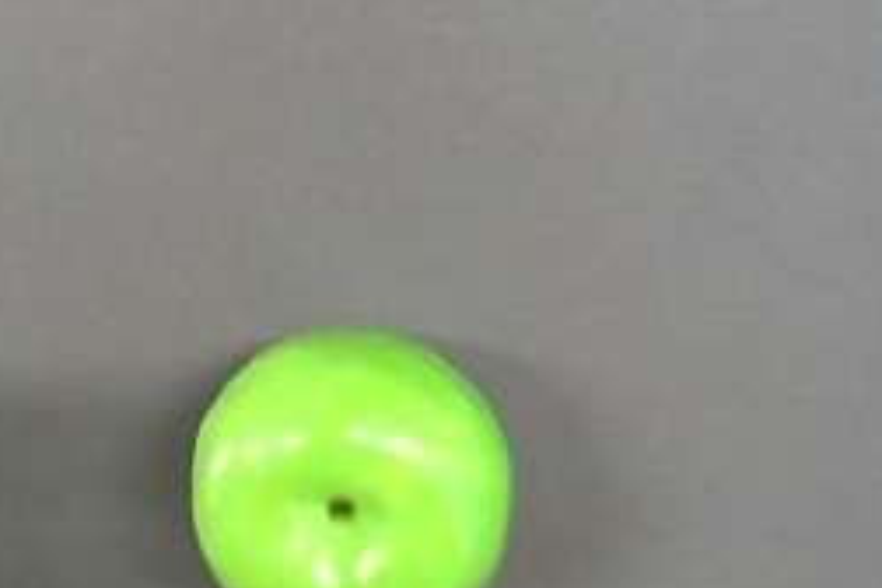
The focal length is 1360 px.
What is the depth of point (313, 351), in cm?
32.5
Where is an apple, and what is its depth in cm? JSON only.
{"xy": [355, 467], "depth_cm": 30.9}
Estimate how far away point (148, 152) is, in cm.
36.1
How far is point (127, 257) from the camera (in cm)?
36.6
